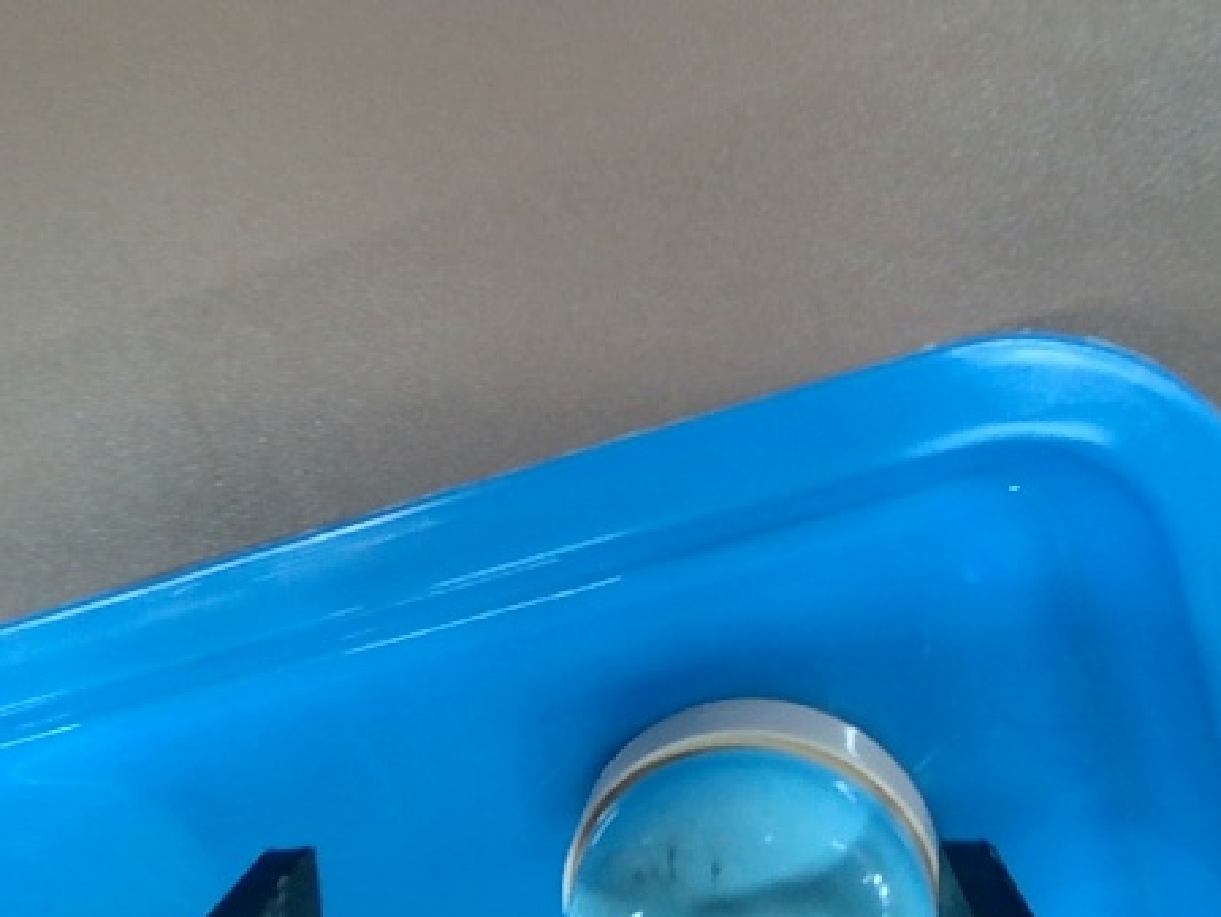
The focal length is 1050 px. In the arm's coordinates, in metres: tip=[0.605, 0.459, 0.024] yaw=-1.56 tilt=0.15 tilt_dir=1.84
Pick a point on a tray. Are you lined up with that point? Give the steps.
Tray: at (1002, 552)
Going straight down, the gripper lands at: (629, 863)
Error right in the image ≈ 0.059 m
Error up in the image ≈ 0.046 m
Image right, in the arm's axes = (cos(yaw), sin(yaw)) = (cos(-1.56), sin(-1.56)) = (0.011, -1.000)
Image up, in the arm's axes = (-sin(yaw), cos(yaw)) = (1.000, 0.011)
Move = error right × image right + error up × image up = 0.059 × (0.011, -1.000) + 0.046 × (1.000, 0.011) = (0.047, -0.058) m
Goal = tip + move = (0.605, 0.459) + (0.047, -0.058) = (0.652, 0.401) m
Length of the move = √(0.047² + (-0.058)²) = 0.075 m
Lined up (within 0.02 m)? 0.075 ≥ 0.02, so no
